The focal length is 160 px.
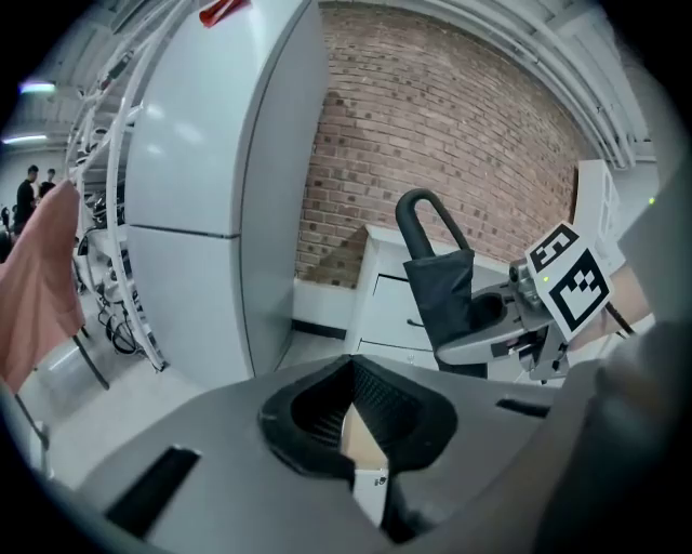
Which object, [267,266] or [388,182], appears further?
[388,182]

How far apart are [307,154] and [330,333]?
102.0cm

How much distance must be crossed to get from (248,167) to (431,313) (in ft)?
1.428

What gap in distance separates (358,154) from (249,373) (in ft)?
3.511

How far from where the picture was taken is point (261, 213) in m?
0.405

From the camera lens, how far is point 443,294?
0.539ft

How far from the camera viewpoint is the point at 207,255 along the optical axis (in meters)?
0.296

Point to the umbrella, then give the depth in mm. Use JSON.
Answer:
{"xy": [442, 287], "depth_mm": 164}

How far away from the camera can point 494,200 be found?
76.4 centimetres

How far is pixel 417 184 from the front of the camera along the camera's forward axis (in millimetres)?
776

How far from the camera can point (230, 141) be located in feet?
0.728

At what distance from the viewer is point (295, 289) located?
961 millimetres

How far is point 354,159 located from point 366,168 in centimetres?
7.7

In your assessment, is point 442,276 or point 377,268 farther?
point 377,268

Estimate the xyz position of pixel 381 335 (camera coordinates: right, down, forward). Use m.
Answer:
(0.084, 0.157, 0.404)

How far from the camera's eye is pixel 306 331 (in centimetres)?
103.4

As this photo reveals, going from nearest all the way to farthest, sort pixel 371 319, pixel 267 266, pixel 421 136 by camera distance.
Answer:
pixel 371 319, pixel 267 266, pixel 421 136

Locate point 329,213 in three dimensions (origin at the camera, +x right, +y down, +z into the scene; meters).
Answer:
(-0.103, -0.333, 0.849)
